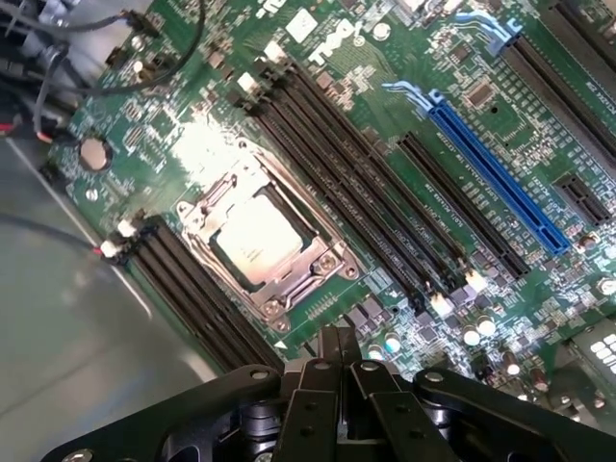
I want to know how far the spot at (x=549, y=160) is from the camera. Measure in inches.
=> Estimated at 7.0 in.
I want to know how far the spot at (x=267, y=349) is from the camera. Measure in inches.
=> Estimated at 9.3 in.
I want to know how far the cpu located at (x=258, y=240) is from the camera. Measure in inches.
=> Estimated at 8.5 in.
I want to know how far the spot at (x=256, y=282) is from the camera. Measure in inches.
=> Estimated at 8.8 in.
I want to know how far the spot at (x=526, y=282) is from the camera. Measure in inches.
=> Estimated at 7.5 in.
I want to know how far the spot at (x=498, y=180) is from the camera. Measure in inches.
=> Estimated at 6.9 in.
